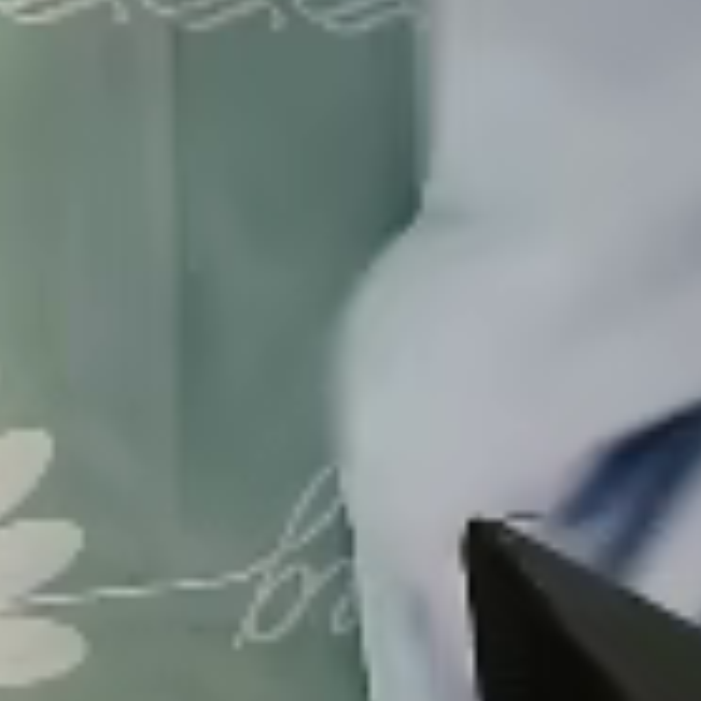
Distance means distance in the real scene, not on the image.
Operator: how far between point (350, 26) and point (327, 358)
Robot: 6.8 cm.
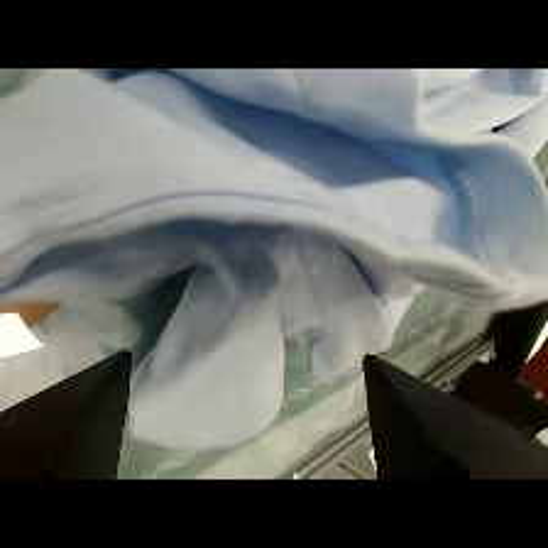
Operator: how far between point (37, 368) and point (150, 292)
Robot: 5.1 cm.
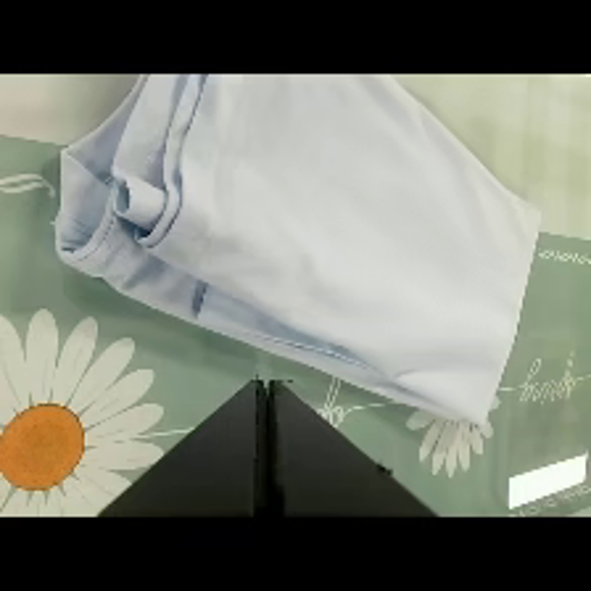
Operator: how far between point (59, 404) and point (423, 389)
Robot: 23.6 cm.
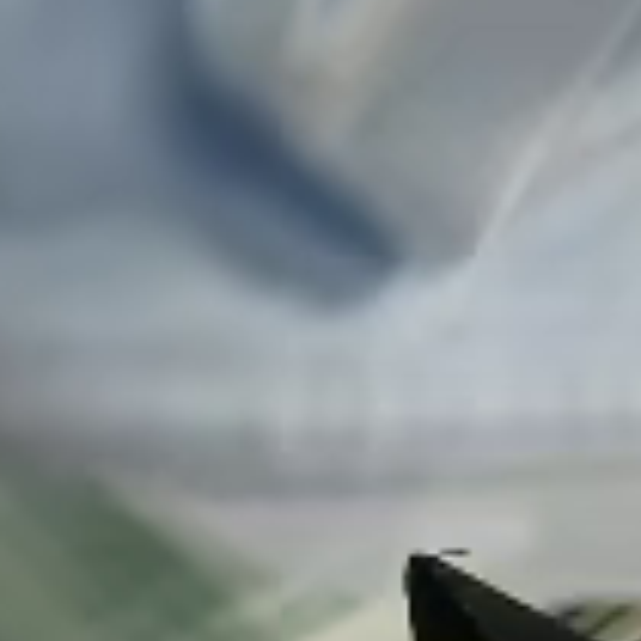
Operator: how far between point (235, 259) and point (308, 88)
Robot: 3.0 cm.
